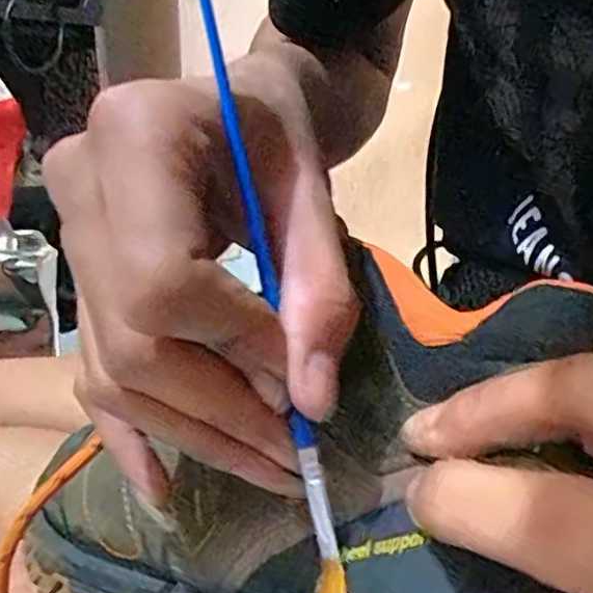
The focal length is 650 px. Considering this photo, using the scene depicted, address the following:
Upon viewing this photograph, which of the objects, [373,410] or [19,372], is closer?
[373,410]

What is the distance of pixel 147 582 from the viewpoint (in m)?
0.222

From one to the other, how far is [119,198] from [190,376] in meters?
0.044

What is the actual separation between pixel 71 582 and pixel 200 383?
0.434ft

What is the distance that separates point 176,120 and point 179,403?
0.216ft

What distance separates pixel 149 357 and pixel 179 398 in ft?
0.042

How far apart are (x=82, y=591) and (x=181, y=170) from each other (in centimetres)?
16.8

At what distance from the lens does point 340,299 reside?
0.159 m

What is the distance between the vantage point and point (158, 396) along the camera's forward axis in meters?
0.155

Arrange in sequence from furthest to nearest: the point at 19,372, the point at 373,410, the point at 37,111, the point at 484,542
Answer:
the point at 37,111 > the point at 19,372 > the point at 373,410 > the point at 484,542

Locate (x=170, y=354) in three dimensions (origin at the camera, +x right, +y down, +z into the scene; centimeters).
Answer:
(-2.9, 1.3, 15.1)

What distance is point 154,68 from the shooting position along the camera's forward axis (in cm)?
102.9

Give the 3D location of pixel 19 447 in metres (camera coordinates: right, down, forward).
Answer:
(-0.159, 0.086, 0.374)

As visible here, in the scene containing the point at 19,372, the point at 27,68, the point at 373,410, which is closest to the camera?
the point at 373,410

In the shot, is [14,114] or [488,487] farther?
[14,114]

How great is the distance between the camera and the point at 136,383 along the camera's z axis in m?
0.153

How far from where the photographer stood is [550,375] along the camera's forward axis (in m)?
0.136

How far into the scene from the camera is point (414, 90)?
43.8cm

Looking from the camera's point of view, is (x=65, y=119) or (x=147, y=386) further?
(x=65, y=119)

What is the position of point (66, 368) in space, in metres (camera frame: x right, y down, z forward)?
(-0.148, 0.046, 0.420)

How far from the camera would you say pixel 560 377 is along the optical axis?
0.440 ft

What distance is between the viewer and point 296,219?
174 mm

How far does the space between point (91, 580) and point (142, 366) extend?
0.412 feet
